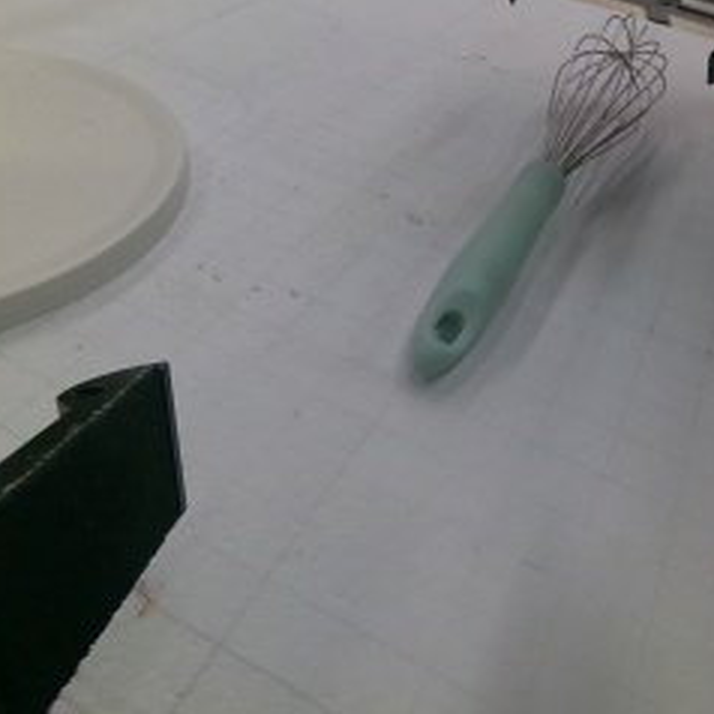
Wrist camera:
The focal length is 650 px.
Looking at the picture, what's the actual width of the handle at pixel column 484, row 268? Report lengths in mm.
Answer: About 24 mm, judging by the image.
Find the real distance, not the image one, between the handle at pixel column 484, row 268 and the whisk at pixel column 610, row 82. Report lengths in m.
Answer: 0.272 m or so.
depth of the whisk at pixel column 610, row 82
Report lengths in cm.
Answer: Estimated at 43.7 cm.
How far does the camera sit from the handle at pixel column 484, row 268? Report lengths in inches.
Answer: 9.3 in.
